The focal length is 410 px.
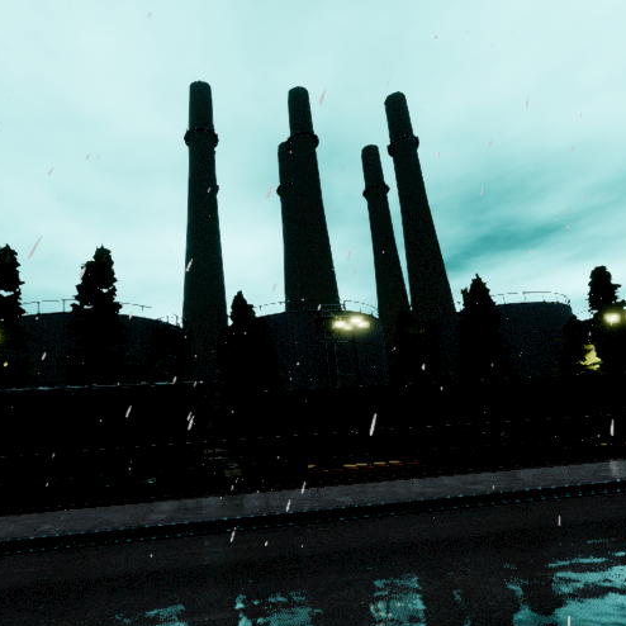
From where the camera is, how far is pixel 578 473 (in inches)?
648

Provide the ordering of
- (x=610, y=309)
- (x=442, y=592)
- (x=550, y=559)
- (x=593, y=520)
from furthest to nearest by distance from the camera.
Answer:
(x=610, y=309) > (x=593, y=520) > (x=550, y=559) > (x=442, y=592)

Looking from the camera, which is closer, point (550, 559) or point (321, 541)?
point (550, 559)

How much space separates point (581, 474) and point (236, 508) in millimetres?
12928

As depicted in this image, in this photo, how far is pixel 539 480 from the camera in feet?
49.1

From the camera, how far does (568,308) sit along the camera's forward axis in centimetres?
4567

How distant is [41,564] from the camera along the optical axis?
8.20 metres

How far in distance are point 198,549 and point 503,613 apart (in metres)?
6.42

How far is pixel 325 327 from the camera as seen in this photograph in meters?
38.0

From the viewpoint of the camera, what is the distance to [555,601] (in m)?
5.52

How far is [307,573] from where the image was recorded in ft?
22.9

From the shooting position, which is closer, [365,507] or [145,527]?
[145,527]

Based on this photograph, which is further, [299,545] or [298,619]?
[299,545]

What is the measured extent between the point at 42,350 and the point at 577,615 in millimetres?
35258

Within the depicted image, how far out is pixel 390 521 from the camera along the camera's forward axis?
1082 centimetres

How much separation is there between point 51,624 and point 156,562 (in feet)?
9.60

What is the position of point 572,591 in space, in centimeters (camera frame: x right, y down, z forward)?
(353, 386, 584)

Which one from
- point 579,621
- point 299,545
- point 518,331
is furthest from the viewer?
point 518,331

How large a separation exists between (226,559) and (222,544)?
4.44ft

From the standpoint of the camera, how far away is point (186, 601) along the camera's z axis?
19.4 ft

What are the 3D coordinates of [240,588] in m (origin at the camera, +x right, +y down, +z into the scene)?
(-1.21, 4.48, 6.36)

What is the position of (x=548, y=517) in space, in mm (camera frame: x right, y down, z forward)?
(5684, 5056, 10382)

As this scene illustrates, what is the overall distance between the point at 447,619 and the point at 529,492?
31.0 ft
